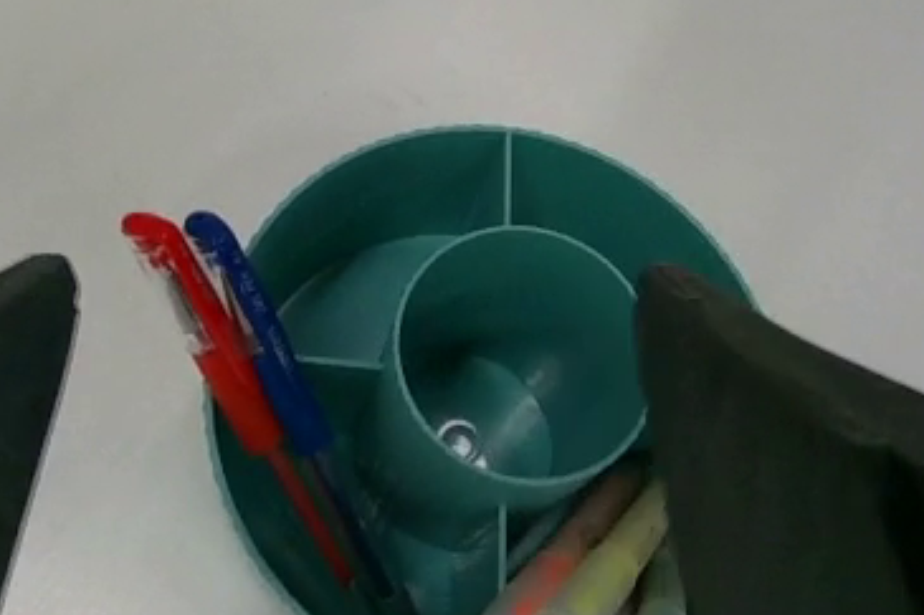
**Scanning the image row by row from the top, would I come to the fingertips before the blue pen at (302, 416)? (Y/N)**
Y

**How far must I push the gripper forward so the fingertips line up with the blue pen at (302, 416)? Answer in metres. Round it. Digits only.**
0.02

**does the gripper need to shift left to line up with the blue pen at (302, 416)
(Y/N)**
Y

